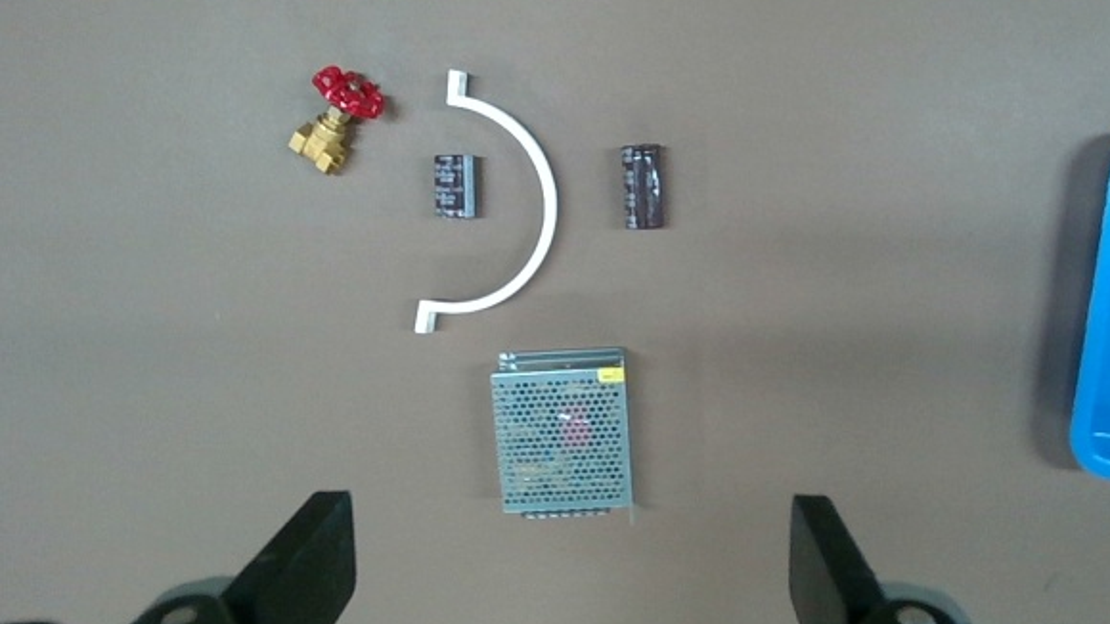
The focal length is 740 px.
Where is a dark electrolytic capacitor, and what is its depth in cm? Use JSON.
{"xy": [640, 159], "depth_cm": 54.6}
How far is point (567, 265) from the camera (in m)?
0.58
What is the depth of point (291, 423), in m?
0.59
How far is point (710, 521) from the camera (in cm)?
60.1
